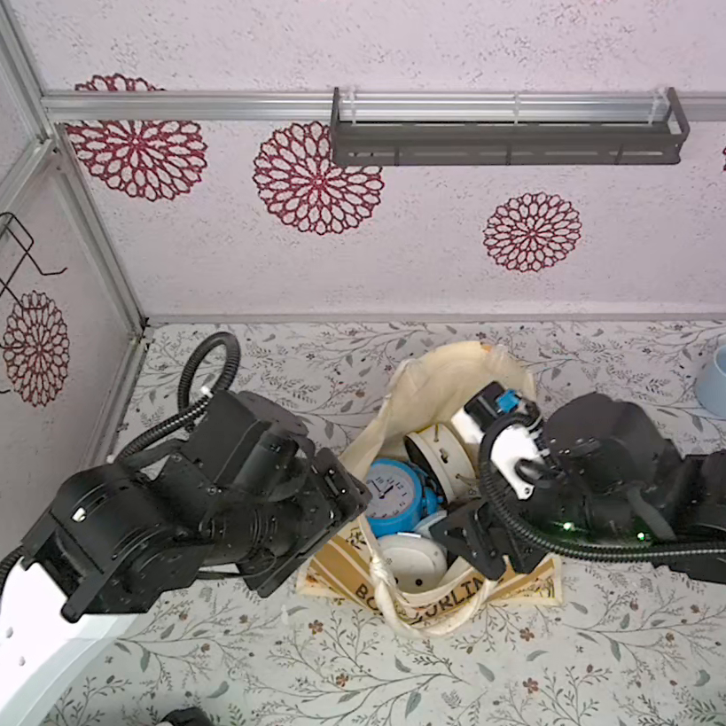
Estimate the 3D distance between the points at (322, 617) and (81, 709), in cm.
30.6
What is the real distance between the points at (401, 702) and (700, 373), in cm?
73.4
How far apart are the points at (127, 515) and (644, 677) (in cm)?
70.6
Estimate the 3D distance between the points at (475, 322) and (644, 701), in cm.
68.2
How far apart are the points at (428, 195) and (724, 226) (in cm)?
51.3
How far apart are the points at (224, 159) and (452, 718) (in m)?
0.860
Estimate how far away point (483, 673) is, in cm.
83.9
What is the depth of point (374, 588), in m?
0.654
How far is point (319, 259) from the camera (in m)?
1.175
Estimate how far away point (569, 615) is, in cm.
88.6
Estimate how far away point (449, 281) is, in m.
1.221
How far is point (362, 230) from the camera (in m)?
1.130
